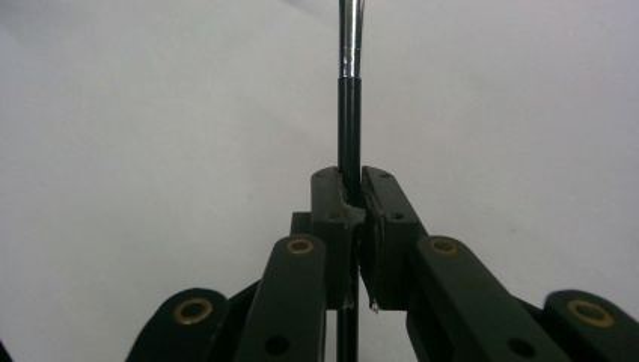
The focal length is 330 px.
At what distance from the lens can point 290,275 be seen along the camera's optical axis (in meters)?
0.061

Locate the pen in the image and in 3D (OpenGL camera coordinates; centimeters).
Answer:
(347, 113), at (0.7, 1.8, -8.6)

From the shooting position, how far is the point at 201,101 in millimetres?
222

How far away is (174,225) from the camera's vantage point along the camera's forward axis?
19.1 cm

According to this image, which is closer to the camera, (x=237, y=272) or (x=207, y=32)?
(x=237, y=272)

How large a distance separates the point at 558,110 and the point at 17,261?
0.333 metres

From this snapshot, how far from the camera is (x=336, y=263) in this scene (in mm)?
75

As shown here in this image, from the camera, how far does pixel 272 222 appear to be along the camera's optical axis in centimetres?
18.6

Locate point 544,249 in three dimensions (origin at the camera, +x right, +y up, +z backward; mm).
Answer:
(116, -35, -166)

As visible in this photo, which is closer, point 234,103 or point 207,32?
point 234,103

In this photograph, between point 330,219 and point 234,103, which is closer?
point 330,219

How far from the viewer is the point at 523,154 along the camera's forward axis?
186 millimetres

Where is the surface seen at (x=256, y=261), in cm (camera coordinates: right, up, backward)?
(-3.4, -4.4, -17.9)

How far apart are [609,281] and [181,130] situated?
25.2 centimetres

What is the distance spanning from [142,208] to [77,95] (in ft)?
0.363

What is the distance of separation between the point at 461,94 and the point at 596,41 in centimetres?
9.5

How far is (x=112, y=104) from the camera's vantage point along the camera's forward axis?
22.9 cm

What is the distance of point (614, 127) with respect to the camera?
0.612ft
